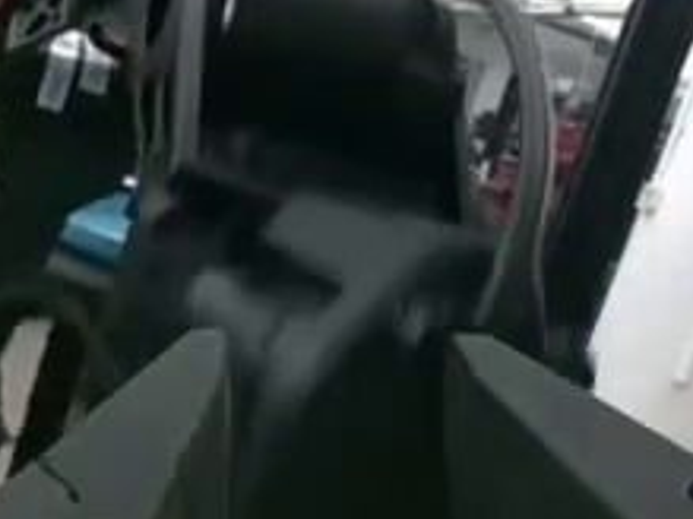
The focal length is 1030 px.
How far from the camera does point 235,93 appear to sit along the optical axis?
9.03 inches

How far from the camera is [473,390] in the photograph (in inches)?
3.86

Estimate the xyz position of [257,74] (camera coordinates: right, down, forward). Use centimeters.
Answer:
(-2.1, -4.2, 23.0)

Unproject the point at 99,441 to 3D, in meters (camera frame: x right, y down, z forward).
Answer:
(-0.019, 0.014, 0.078)

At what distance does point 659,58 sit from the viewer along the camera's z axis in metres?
0.626

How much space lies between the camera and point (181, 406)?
85 mm

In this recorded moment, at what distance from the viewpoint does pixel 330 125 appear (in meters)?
0.239

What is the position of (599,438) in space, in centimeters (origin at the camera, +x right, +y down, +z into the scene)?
(1.9, 1.4, 8.2)

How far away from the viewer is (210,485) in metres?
0.087

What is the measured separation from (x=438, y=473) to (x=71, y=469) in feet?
0.367

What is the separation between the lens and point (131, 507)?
0.067 metres

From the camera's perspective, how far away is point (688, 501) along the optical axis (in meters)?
0.072

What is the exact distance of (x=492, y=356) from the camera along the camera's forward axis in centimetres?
10.2
